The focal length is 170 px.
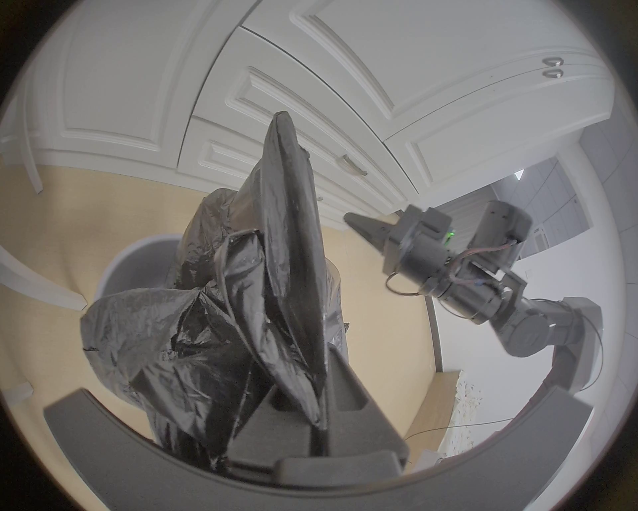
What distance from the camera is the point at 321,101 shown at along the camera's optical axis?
25.8cm

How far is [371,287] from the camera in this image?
1011 mm

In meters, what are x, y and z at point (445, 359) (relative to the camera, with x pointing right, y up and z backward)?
(1.522, -1.231, -1.562)

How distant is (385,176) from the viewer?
1.645 ft

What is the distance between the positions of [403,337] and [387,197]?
1.097 m

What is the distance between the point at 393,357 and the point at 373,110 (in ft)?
4.164

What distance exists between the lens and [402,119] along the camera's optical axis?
313 mm

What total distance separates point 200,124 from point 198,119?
14 mm

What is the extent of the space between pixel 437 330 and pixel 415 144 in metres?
2.140

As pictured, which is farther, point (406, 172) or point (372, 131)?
point (406, 172)

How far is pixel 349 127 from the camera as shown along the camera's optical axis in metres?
0.325

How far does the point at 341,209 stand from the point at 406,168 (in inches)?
11.88

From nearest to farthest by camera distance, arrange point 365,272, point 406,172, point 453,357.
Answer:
point 406,172 < point 365,272 < point 453,357

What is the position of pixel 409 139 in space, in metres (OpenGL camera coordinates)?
(0.245, 0.310, -0.374)

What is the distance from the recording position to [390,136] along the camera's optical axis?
0.365 meters

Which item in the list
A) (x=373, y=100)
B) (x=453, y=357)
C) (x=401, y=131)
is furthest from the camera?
(x=453, y=357)

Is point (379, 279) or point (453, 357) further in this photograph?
point (453, 357)

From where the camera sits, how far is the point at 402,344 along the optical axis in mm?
1131

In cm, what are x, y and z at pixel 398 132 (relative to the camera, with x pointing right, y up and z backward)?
(20.1, 31.0, -35.1)

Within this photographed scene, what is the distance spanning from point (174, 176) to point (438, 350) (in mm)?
2631

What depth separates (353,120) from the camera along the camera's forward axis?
1.013 ft

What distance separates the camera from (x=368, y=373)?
770mm

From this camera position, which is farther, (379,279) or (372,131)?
(379,279)
